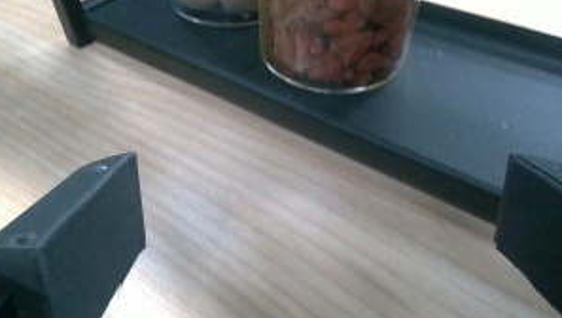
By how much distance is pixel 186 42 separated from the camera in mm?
197

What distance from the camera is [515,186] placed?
88 millimetres

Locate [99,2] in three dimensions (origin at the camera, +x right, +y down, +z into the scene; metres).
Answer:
(-0.099, -0.085, 0.220)

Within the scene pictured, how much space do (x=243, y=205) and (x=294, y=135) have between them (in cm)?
4.1

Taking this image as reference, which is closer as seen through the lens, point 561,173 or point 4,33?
point 561,173

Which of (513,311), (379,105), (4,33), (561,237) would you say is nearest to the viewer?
(561,237)

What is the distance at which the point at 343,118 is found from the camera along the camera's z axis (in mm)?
158

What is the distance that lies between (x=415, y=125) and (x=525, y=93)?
2.17 inches

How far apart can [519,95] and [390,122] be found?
61mm

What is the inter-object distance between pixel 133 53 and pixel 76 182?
14.8 centimetres

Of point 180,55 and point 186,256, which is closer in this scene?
point 186,256

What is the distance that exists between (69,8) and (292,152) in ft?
0.46

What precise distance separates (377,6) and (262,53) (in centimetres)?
5.9

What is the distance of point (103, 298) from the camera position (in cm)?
7.6

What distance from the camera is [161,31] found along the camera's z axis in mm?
204

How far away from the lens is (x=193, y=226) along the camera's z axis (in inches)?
5.61

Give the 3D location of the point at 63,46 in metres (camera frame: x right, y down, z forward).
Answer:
(-0.118, -0.061, 0.221)

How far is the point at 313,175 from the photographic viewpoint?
160mm

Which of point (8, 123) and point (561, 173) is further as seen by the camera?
point (8, 123)

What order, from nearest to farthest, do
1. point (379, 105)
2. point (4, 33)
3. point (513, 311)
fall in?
point (513, 311), point (379, 105), point (4, 33)

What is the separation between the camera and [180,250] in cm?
13.6

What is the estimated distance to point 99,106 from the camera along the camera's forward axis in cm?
18.6

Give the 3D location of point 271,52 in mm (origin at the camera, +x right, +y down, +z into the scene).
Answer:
(-4, -44, 168)
